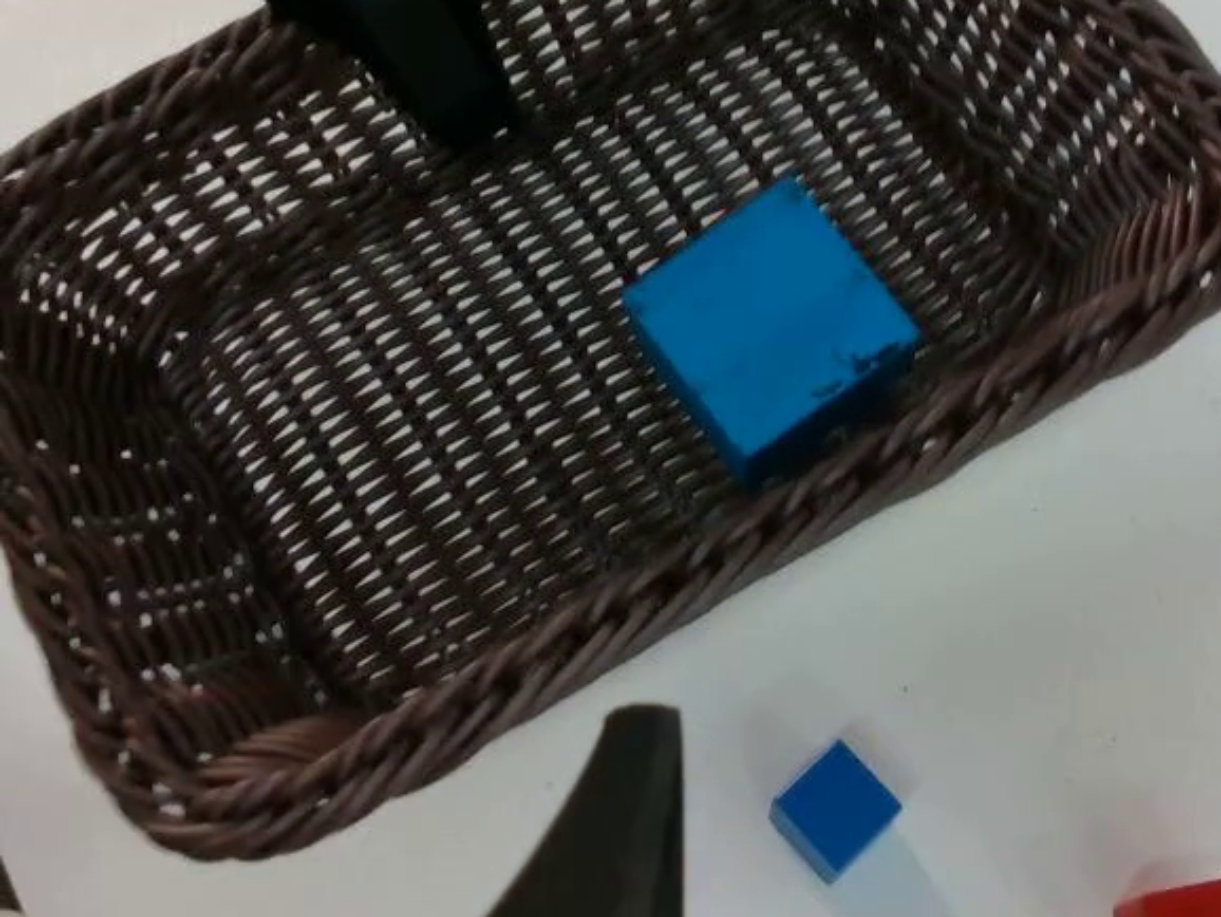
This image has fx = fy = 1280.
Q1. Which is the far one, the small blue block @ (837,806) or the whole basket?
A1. whole basket

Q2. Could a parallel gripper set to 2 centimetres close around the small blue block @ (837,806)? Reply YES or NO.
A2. NO

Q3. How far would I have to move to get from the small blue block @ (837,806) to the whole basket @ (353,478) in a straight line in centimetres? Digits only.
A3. 19.9

